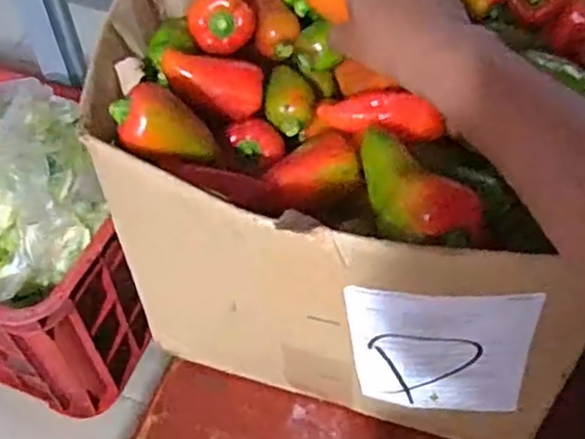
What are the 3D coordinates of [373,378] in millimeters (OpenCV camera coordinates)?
(53, 105, 451)

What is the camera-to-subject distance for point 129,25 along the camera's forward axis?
474 millimetres

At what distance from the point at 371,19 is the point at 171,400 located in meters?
0.353

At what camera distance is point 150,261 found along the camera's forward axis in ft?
1.517

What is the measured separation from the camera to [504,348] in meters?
0.404

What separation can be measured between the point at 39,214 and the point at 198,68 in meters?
0.414

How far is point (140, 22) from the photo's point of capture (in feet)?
1.607

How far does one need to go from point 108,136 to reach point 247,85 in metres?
0.107

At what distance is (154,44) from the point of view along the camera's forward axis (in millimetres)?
480

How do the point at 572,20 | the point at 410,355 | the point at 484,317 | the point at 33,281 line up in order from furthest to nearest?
the point at 33,281 > the point at 572,20 > the point at 410,355 > the point at 484,317

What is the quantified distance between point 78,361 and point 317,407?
47.7 cm

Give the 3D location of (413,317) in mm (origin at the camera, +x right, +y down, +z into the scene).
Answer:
(66, 53, 373)

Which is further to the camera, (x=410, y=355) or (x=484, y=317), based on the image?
(x=410, y=355)

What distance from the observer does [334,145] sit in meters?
0.415

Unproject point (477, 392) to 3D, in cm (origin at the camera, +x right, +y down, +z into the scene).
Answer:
(12.1, 11.2, 44.7)

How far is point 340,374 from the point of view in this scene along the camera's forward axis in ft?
1.519

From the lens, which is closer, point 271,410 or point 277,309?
point 277,309

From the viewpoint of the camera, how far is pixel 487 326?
0.382m

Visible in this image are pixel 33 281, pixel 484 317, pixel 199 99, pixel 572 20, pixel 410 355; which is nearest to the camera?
pixel 484 317

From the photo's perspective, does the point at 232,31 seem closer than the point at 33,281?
Yes

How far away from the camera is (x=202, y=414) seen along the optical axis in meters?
0.551

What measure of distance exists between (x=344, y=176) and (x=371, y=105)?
53 millimetres

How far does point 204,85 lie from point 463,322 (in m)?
0.225
